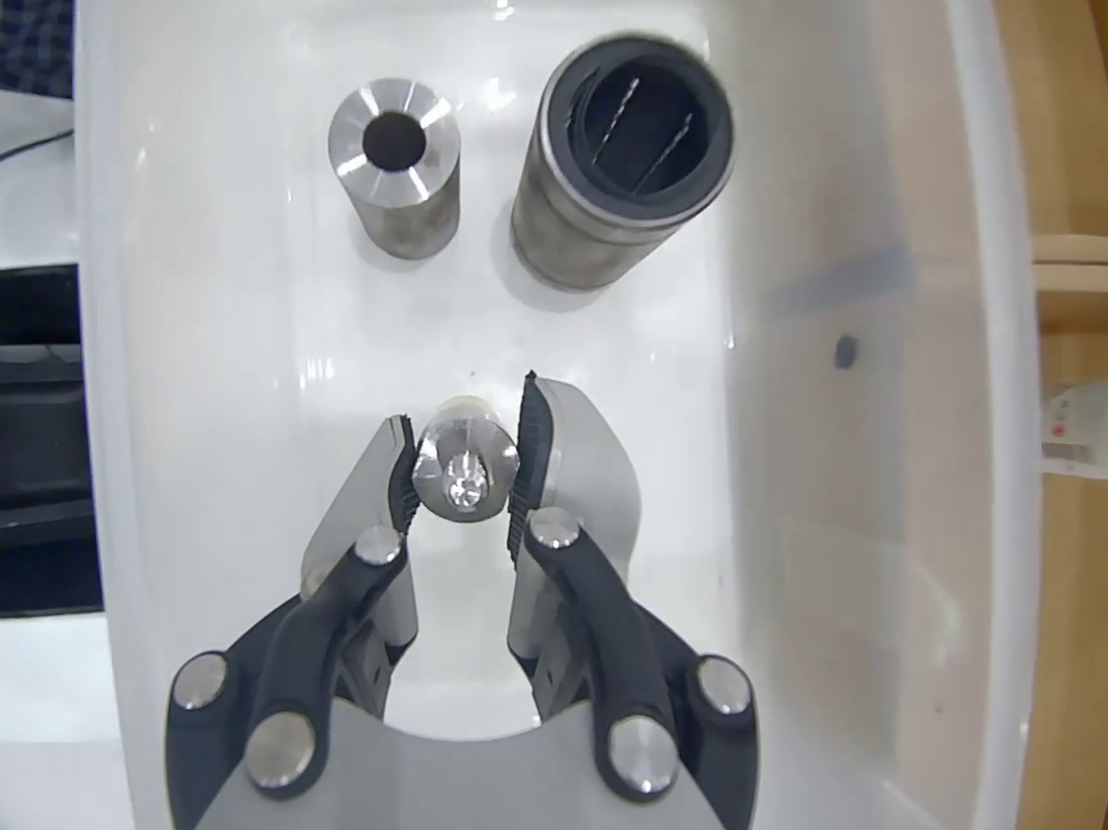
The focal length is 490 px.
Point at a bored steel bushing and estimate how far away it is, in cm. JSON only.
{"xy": [394, 170], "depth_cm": 14.4}
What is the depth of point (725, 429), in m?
0.192
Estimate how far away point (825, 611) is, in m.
0.153
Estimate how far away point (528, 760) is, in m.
0.057
